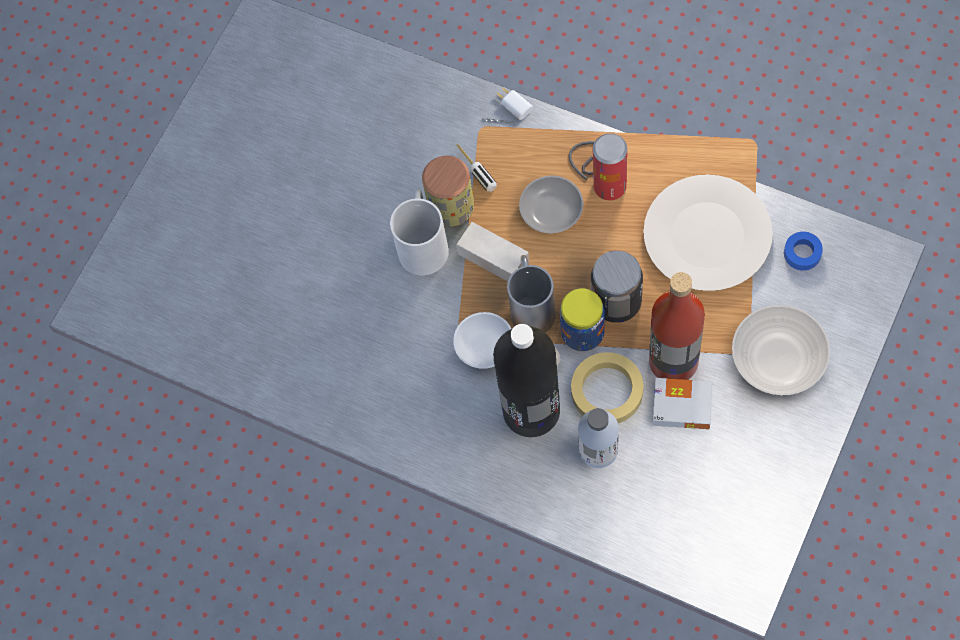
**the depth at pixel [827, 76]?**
381 cm

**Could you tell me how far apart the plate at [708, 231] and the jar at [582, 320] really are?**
29 cm

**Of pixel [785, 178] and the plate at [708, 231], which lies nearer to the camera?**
The plate at [708, 231]

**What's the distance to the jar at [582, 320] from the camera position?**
259 cm

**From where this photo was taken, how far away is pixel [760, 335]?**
267 cm

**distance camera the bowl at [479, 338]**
270 cm

